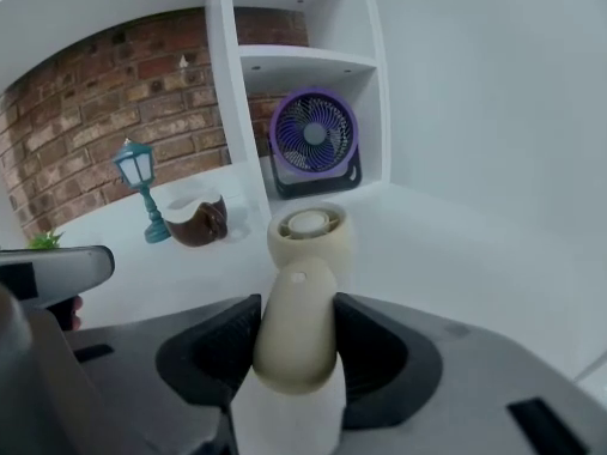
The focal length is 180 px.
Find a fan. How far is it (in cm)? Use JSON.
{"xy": [313, 127], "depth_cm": 29.0}
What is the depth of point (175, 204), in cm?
26.7
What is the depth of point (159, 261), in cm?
24.4
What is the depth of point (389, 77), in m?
0.297
